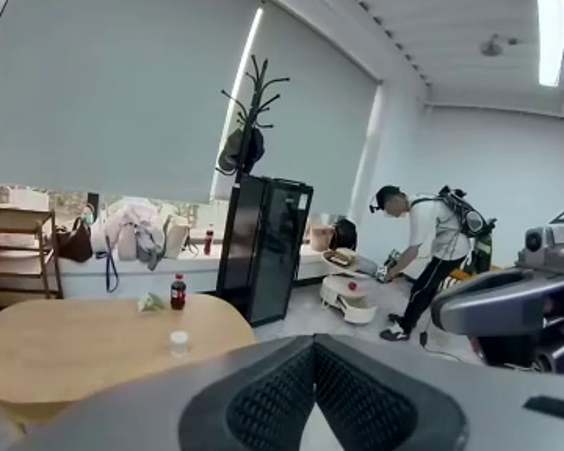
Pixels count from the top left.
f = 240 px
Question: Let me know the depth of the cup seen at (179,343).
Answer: 71 cm

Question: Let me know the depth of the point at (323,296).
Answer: 214 cm

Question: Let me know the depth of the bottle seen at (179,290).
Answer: 94 cm

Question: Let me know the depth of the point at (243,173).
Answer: 136 cm

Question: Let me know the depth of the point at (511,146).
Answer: 202 cm

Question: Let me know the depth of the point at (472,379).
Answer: 5 cm

